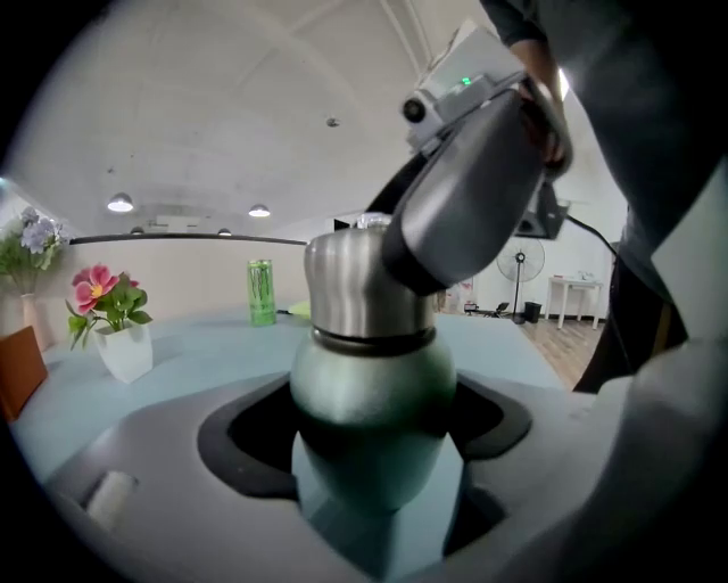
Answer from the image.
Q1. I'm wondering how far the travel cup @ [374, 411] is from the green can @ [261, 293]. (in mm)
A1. about 369 millimetres

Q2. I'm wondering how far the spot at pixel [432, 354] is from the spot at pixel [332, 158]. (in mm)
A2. about 4823 millimetres

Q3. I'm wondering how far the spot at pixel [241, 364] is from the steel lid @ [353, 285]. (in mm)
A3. about 239 millimetres

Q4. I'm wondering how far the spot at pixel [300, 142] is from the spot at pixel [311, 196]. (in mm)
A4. about 1470 millimetres

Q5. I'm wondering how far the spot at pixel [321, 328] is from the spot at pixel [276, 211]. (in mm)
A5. about 6049 millimetres

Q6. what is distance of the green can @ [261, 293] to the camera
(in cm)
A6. about 34.6 centimetres

